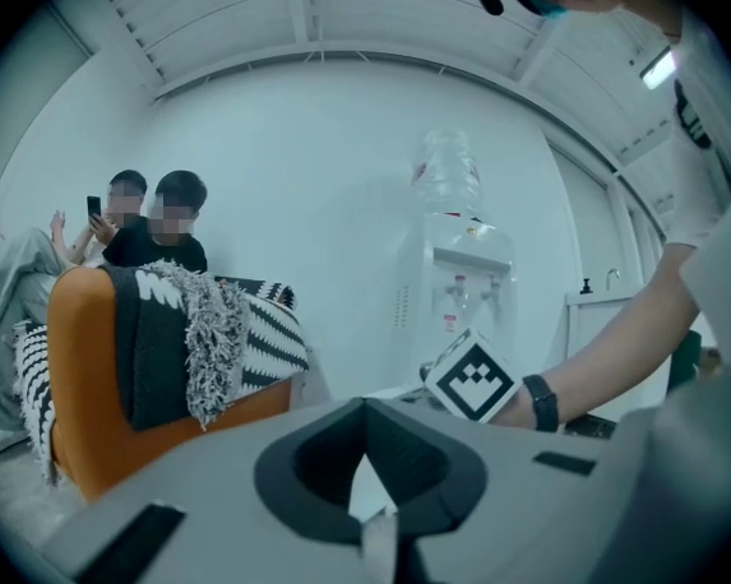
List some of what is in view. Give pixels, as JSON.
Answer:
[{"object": "dispenser", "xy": [465, 286]}]

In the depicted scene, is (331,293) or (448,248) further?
(331,293)

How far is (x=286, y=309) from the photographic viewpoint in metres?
0.55

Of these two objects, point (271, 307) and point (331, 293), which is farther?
point (331, 293)

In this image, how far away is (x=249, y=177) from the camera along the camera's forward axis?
822mm

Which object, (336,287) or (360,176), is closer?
(336,287)

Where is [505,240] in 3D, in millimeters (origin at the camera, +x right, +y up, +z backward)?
(400, 154, -474)

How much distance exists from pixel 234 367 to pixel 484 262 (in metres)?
0.59

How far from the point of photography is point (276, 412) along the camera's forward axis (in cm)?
50.9

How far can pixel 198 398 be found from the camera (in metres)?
0.17

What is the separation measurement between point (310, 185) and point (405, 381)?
0.89m

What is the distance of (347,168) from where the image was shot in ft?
2.77

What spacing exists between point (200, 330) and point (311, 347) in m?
0.55

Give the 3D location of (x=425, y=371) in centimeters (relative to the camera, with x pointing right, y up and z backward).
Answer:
(7.0, -9.3, -20.8)

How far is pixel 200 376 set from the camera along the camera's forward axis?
0.18 meters

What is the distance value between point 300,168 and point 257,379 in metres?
0.94

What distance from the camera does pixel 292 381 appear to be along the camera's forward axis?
0.68 meters

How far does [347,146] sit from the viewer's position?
0.87 metres
